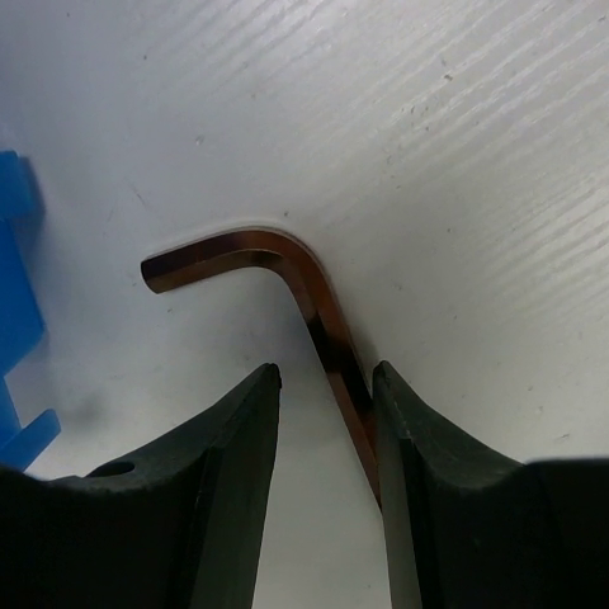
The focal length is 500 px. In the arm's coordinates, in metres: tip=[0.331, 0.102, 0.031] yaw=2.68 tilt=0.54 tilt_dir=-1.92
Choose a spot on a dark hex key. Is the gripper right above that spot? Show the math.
Dark hex key: pixel (315, 305)
Where the gripper would land: (326, 368)
Offset right in the image ≈ -0.003 m
Offset up in the image ≈ 0.021 m
Image right, in the arm's axes = (cos(yaw), sin(yaw)) = (cos(2.68), sin(2.68)) = (-0.895, 0.445)
Image up, in the arm's axes = (-sin(yaw), cos(yaw)) = (-0.445, -0.895)
Move = offset right × image right + offset up × image up = -0.003 × (-0.895, 0.445) + 0.021 × (-0.445, -0.895) = (-0.007, -0.020) m
Goal = tip + move = (0.331, 0.102) + (-0.007, -0.020) = (0.324, 0.082) m
Distance to move = √((-0.007)² + (-0.020)²) = 0.021 m
Lined up (within 0.02 m)? 0.021 ≥ 0.02, so no
